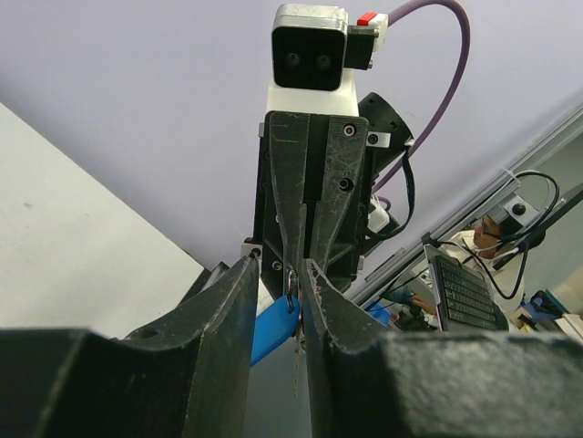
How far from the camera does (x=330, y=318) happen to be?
8.4 centimetres

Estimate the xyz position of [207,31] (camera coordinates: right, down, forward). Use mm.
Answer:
(-159, -370, 688)

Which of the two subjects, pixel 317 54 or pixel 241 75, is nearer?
pixel 317 54

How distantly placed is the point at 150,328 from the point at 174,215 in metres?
0.809

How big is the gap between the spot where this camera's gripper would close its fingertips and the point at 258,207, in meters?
0.086

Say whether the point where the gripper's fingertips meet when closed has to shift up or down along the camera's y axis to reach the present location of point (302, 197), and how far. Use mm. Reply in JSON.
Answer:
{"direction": "up", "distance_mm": 31}

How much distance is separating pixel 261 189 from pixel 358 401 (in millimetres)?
194

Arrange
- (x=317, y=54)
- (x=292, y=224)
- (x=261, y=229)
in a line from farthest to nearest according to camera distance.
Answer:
1. (x=261, y=229)
2. (x=317, y=54)
3. (x=292, y=224)

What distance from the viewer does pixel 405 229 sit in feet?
2.544

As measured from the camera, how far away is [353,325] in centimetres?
7.9

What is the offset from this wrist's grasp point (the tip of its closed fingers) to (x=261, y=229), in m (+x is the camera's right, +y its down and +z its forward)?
(-0.013, -0.013, 0.083)

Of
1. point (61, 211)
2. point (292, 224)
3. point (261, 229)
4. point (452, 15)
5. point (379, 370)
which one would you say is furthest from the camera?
point (61, 211)

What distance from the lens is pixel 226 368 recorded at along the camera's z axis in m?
0.079

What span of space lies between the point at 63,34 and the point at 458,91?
796 mm

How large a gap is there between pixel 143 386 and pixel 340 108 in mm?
204

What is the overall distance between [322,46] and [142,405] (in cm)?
19.8

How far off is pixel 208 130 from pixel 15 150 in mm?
370

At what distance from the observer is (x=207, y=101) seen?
2.422ft

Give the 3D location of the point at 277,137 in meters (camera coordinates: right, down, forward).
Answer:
(-0.007, -0.047, 0.199)

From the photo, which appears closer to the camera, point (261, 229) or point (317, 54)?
point (317, 54)

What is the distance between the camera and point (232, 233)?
84.3cm

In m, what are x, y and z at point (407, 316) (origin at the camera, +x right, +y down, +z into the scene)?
(0.492, 0.387, 1.487)

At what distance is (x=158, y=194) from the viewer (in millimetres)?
833

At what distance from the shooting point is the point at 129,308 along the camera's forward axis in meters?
0.618

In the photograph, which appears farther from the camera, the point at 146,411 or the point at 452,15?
the point at 452,15

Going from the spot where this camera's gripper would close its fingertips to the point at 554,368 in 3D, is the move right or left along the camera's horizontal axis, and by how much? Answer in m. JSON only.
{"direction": "right", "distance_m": 0.029}

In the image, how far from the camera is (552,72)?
0.630 m
